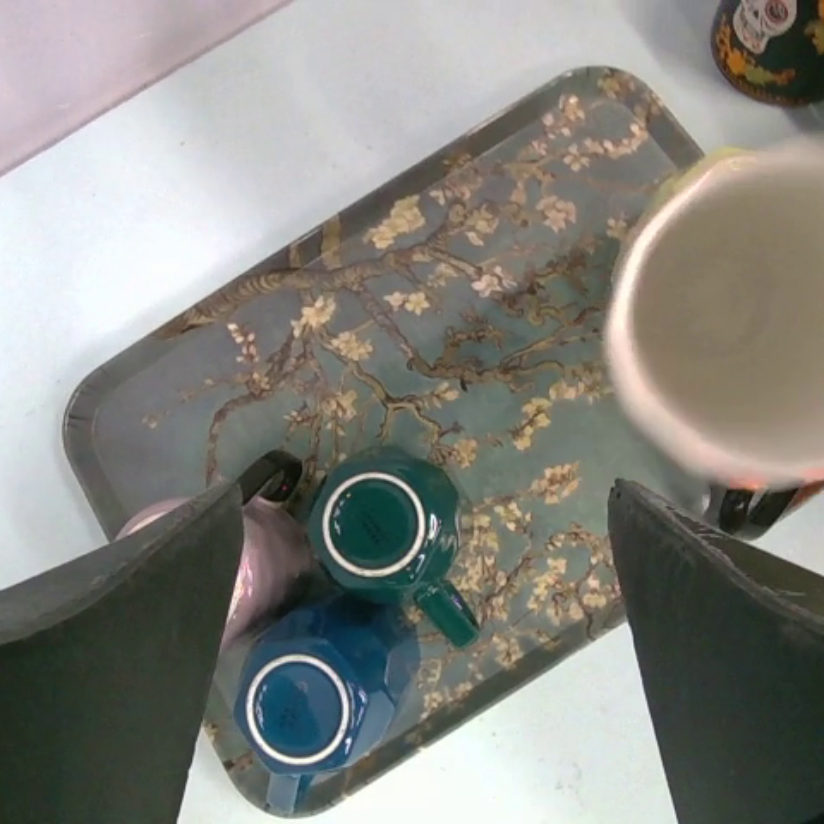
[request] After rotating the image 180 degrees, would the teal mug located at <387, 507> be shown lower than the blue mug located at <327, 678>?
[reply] yes
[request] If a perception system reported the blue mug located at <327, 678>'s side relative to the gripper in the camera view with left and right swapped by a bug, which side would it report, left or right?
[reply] right
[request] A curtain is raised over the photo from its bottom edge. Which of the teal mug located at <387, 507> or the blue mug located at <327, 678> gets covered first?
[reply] the blue mug
